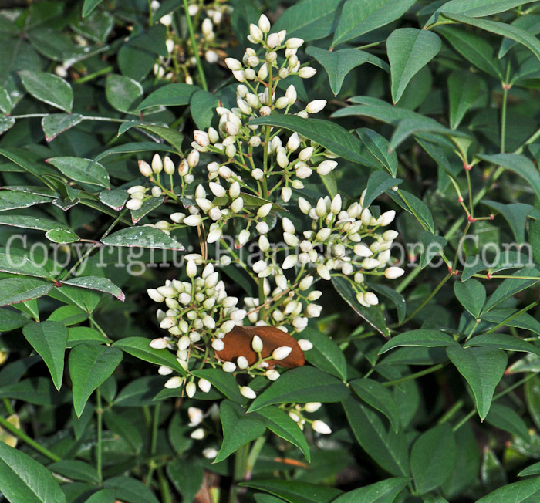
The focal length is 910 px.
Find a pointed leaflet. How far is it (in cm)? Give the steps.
Pixel: (302, 388)
Edge pixels: (253, 400), (344, 384)
Apparent size = √((344 − 253)² + (400 − 384)²) = 92 px
True size ≈ 3.6 cm
Distance from the camera = focal length × true size ÷ apparent size = 910 × 3.6 ÷ 92 = 35.6 cm
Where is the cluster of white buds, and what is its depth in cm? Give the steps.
Pixel: (343, 243)
Edge pixels: (283, 220), (403, 271)
Apparent size = √((403 − 283)² + (271 − 220)²) = 130 px
True size ≈ 5.2 cm
Distance from the camera = focal length × true size ÷ apparent size = 910 × 5.2 ÷ 130 = 36.4 cm
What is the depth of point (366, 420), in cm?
41.2
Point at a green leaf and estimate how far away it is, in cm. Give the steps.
Pixel: (318, 134)
Edge pixels: (254, 119), (360, 149)
Apparent size = √((360 − 254)² + (149 − 119)²) = 110 px
True size ≈ 4.0 cm
Distance from the camera = focal length × true size ÷ apparent size = 910 × 4.0 ÷ 110 = 33.1 cm
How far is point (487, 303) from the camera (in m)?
0.36
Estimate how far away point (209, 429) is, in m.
0.43
